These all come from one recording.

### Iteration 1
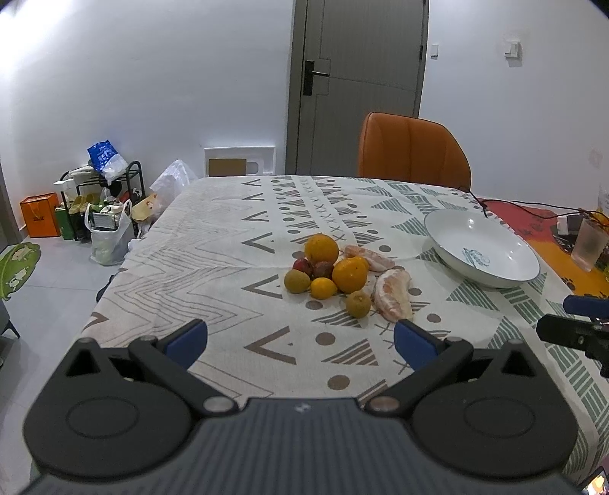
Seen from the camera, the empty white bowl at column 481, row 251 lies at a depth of 40.2 centimeters.

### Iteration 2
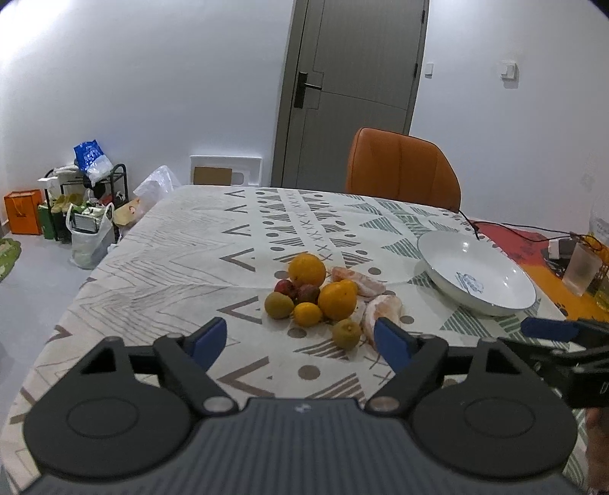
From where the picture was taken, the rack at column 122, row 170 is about 151.1 centimeters away.

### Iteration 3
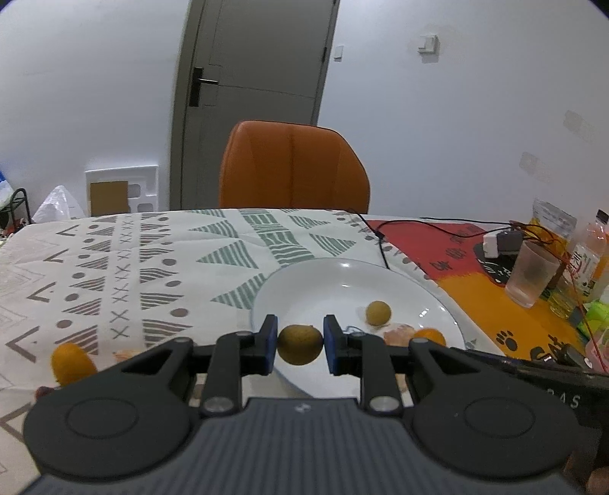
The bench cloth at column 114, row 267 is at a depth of 29.7 centimeters.
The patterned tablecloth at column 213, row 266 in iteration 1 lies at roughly 33.1 centimeters from the camera.
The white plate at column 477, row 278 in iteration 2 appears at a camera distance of 38.4 centimeters.

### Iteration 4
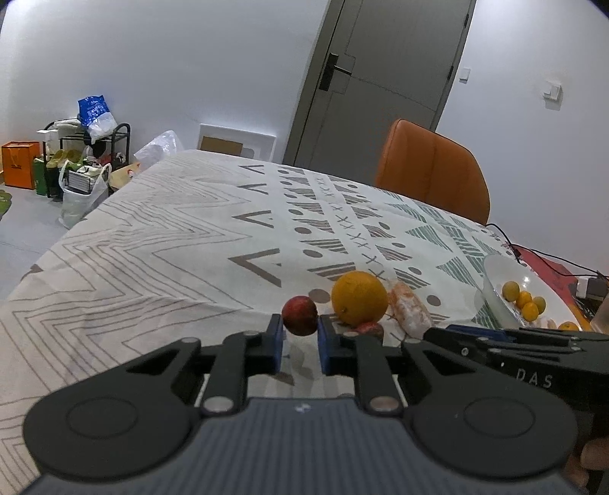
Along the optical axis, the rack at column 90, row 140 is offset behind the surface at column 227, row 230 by 96.0 centimeters.
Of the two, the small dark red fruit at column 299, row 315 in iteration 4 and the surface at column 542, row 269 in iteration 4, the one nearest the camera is the small dark red fruit at column 299, row 315 in iteration 4.

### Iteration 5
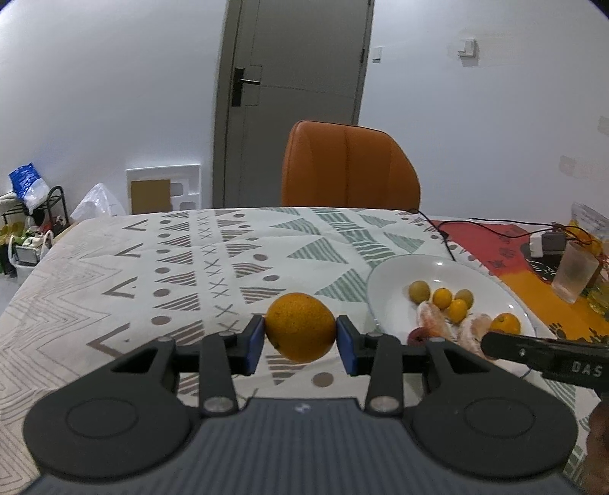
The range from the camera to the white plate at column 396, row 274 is 31.4 centimeters.
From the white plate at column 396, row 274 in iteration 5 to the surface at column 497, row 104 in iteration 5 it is 92.4 centimeters.
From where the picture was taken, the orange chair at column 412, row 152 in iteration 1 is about 90.4 centimeters away.
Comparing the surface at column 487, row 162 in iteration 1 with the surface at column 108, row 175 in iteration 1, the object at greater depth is the surface at column 108, row 175 in iteration 1.
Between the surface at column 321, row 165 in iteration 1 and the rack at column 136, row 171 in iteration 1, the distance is 123.5 centimeters.
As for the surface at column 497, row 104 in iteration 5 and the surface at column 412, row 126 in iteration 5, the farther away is the surface at column 412, row 126 in iteration 5.
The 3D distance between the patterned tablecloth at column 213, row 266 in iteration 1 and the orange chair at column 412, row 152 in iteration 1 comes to 84.7 centimeters.
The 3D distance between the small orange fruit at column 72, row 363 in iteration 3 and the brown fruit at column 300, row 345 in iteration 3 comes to 17.0 centimeters.
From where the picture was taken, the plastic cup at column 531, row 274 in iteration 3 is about 36.4 centimeters away.
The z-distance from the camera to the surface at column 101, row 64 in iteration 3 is 96.6 centimeters.
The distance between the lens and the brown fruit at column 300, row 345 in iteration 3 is 12.7 centimeters.
